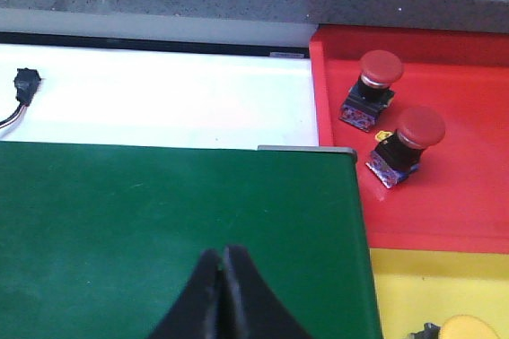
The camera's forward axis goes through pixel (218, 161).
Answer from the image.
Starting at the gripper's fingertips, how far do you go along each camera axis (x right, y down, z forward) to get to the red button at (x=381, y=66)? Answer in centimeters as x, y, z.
13.8, -11.4, 26.8

